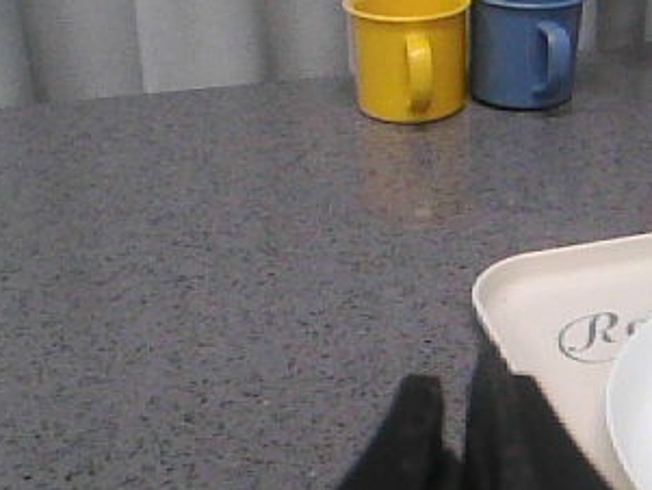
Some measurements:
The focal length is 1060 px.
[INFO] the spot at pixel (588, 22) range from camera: 72.7 centimeters
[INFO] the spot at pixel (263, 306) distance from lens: 45.9 centimeters
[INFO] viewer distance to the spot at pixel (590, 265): 45.8 centimeters
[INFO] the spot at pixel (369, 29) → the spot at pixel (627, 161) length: 16.7 centimeters
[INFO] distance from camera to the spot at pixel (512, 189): 54.5 centimeters
